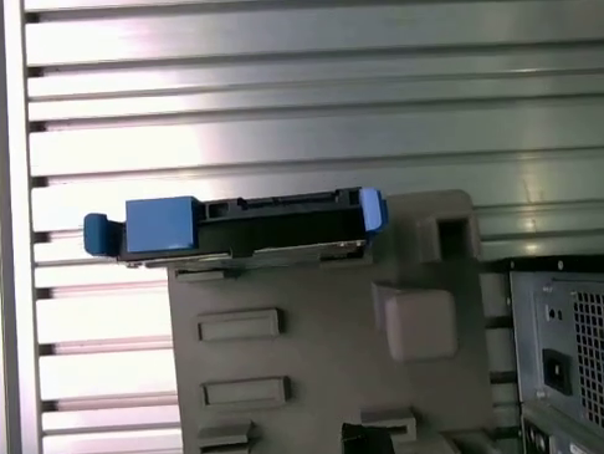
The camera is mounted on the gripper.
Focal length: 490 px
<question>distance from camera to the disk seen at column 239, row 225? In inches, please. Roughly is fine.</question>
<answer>8 inches</answer>
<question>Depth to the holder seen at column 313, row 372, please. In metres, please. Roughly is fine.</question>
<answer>0.34 metres</answer>
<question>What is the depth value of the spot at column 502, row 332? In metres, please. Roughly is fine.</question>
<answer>0.34 metres</answer>
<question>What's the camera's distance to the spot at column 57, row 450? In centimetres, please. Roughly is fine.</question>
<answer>35 centimetres</answer>
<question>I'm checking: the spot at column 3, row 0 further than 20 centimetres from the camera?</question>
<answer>yes</answer>
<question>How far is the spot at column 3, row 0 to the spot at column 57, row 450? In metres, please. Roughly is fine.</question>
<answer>0.32 metres</answer>
